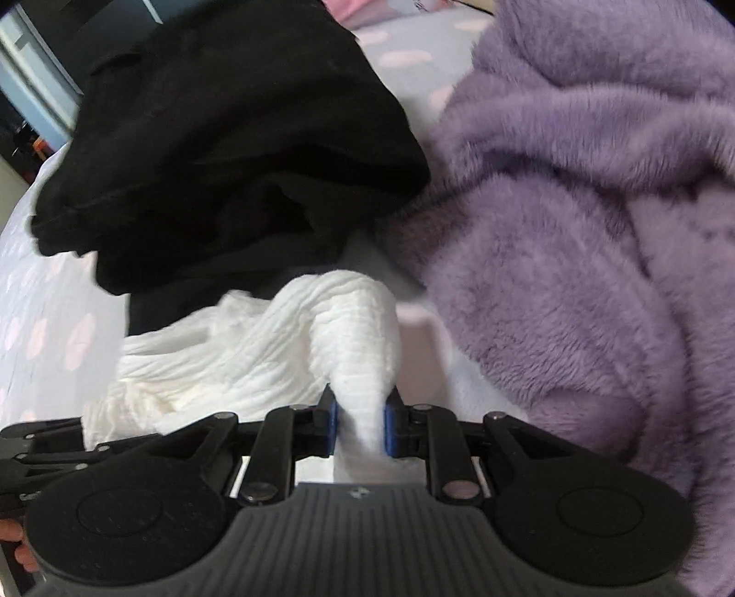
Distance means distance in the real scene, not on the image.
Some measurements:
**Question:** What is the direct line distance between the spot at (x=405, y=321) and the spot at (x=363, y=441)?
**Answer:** 12.0 cm

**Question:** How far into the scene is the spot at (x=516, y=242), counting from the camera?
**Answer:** 17.6 cm

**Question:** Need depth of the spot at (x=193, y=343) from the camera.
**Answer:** 19.4 cm

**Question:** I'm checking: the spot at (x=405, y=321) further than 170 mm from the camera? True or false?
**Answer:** True

